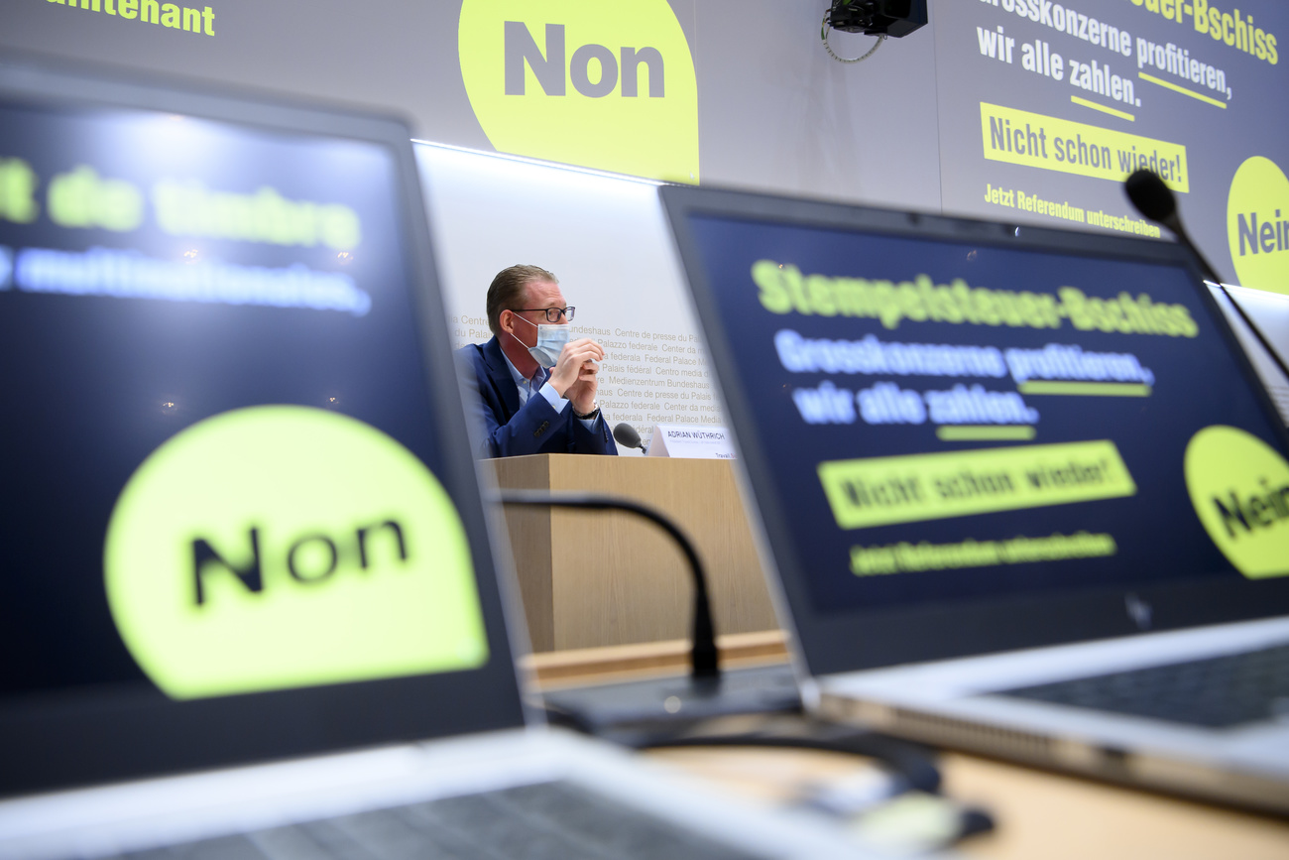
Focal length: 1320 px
Between the man in blue suit and the point at <821, 459>, the one that lies farther from the camera is the man in blue suit.
Seen from the camera, the point at <10, 185> lies at a depth of 1.19 m.
The Euclidean distance from the point at <10, 185> to the man in blue suit near <533, 373> measures 3.69 m.
Going straight from the point at <641, 223> to the point at <1066, 392> covers 3.83 m.
